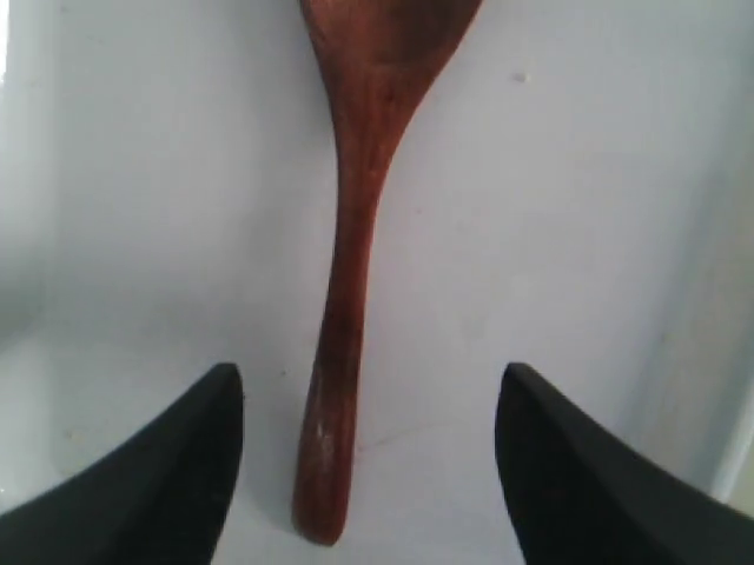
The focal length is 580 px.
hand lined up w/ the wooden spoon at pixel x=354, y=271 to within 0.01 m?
No

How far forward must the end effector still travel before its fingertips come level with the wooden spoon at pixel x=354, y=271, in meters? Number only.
0.025

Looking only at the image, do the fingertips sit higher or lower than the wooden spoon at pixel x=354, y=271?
Lower

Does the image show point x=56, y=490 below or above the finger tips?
Below

